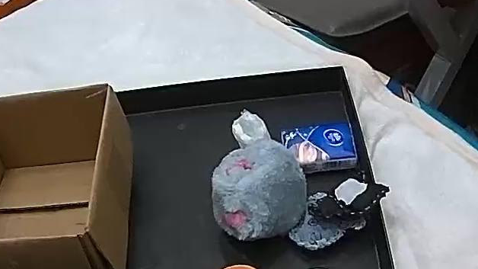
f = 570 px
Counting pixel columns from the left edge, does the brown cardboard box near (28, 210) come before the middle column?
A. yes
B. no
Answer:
A. yes
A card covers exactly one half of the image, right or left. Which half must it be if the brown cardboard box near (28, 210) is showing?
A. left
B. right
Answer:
B. right
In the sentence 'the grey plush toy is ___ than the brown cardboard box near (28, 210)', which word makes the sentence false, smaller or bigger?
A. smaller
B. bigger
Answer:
B. bigger
